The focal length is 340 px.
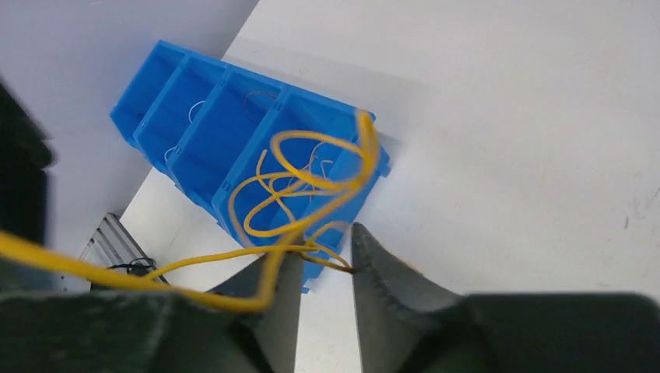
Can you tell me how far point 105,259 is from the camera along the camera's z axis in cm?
74.7

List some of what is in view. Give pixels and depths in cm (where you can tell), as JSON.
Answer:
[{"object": "yellow cable", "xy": [311, 183]}, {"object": "blue bin", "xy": [233, 133], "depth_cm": 60.7}]

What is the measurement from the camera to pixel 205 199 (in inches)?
22.78

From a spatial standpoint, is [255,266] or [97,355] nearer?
[97,355]

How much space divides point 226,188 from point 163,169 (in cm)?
27.7

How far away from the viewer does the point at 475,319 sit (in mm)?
32

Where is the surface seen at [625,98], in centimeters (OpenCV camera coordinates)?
(33.2, -10.3, 37.5)

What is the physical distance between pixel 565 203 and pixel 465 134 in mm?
145

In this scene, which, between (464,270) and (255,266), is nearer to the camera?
(255,266)

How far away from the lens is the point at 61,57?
0.638 metres

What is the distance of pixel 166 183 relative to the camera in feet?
2.402

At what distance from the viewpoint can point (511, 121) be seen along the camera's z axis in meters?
0.426

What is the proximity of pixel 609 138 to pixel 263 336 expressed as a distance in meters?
0.455

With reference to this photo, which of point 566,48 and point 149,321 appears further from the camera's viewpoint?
point 566,48

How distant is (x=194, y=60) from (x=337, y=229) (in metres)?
0.447

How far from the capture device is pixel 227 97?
0.572m

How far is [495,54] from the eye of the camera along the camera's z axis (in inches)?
18.44

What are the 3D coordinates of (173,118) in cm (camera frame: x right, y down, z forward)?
(-31.7, -14.3, 67.2)
